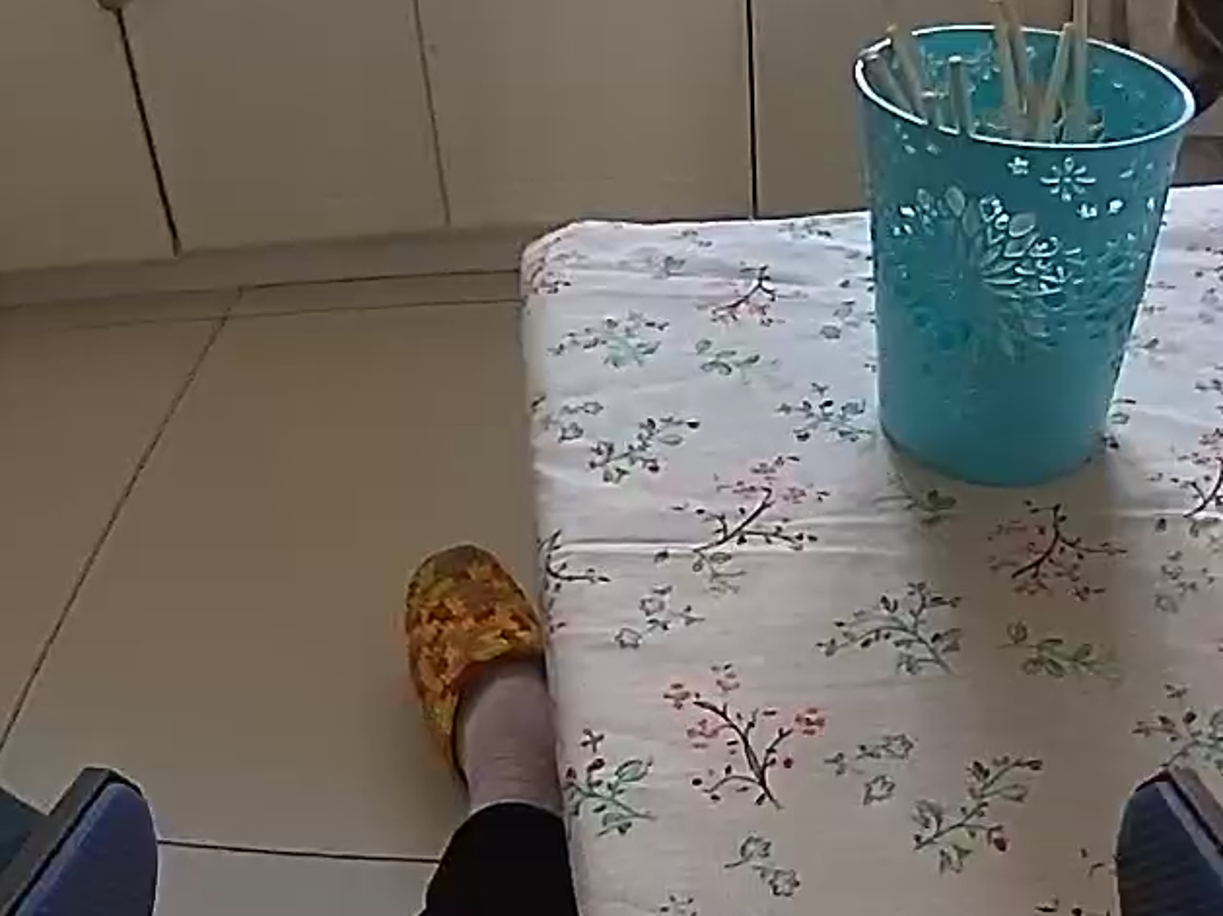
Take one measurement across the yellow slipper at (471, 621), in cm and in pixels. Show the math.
Actual size ≈ 11.6 cm
Opposite edges: (414, 689), (512, 574)
Size in pixels = √((512 - 414)² + (689 - 574)²) = 151 px
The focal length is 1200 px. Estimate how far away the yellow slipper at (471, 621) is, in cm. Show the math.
Distance from the camera = focal length × actual size / size in pixels = 1200 × 11.6 / 151 = 92.2 cm
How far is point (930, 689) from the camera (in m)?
0.392
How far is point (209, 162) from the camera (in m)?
1.378
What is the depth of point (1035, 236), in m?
0.395
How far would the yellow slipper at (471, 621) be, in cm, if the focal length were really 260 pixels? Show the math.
Distance from the camera = focal length × actual size / size in pixels = 260 × 11.6 / 151 = 20.0 cm
